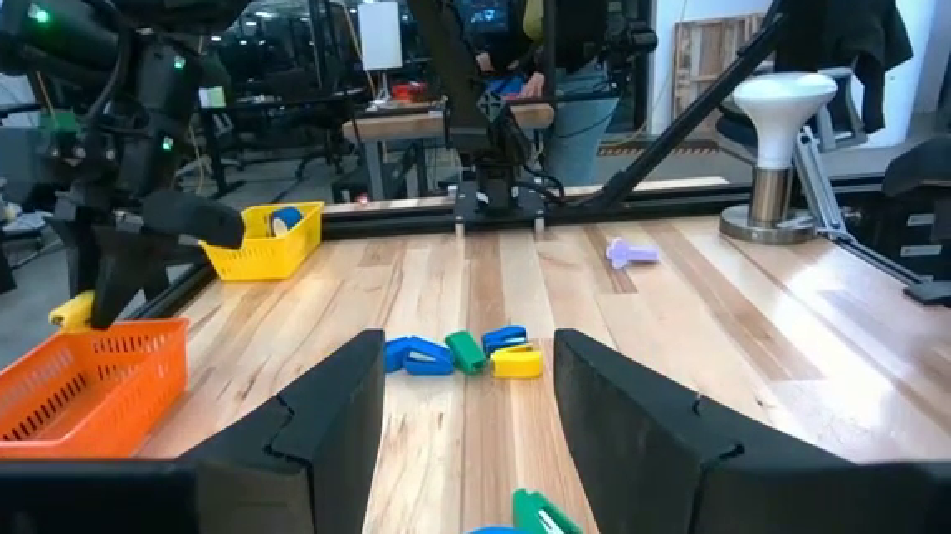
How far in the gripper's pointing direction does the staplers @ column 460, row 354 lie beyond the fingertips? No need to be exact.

Approx. 0.27 m.

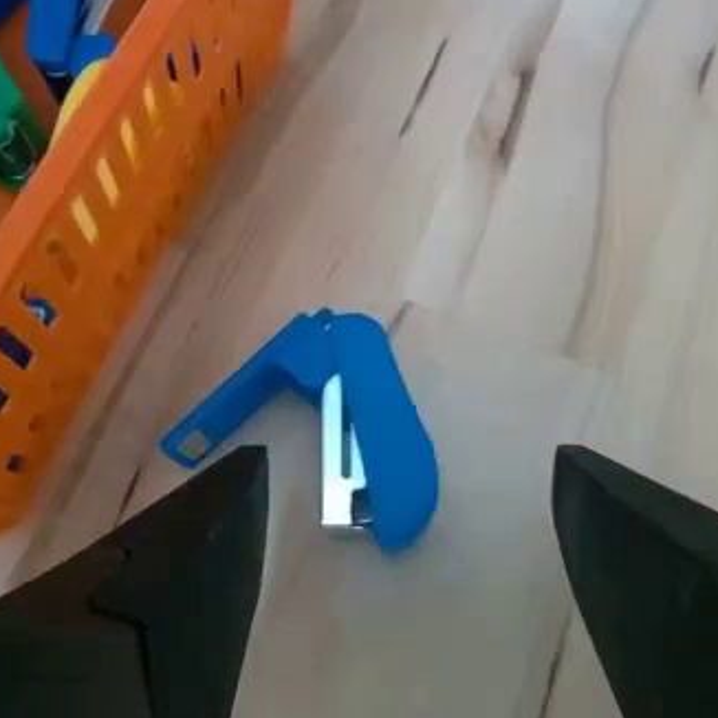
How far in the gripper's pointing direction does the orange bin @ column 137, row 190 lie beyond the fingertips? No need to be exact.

Approx. 0.02 m.

